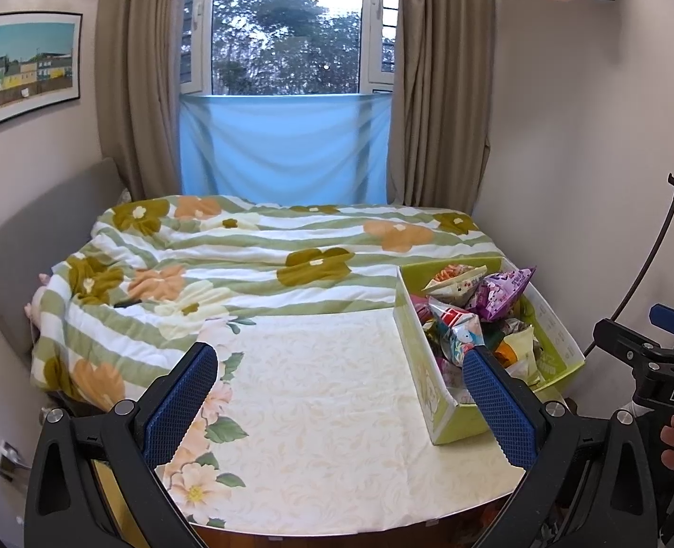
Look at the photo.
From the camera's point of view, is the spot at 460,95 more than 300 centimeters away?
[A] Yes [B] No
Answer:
[B] No
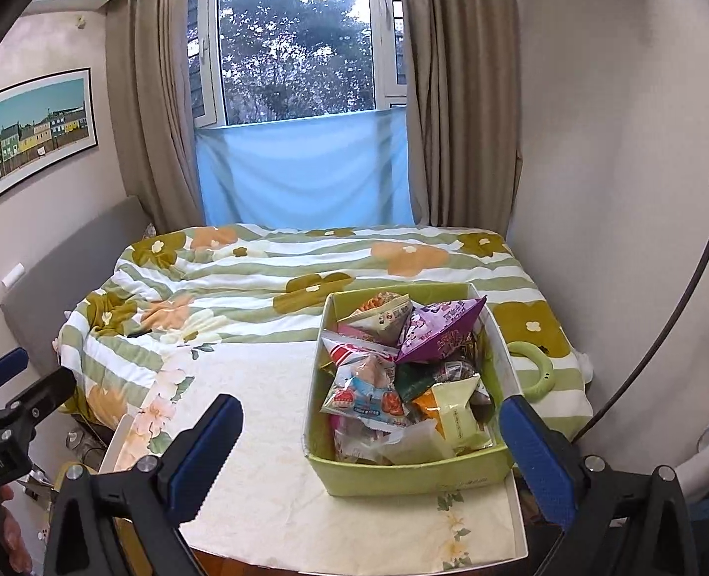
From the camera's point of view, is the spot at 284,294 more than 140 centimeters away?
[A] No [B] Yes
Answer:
[A] No
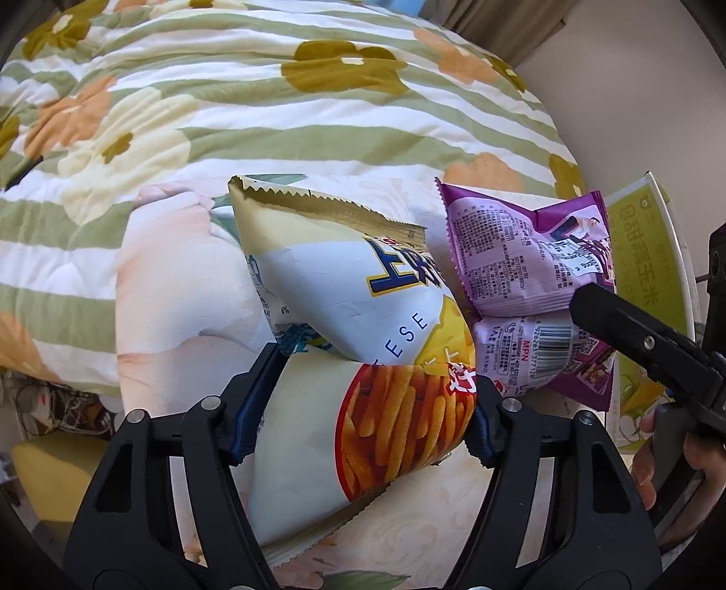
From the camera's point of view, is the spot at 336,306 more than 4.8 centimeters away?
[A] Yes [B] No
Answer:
[A] Yes
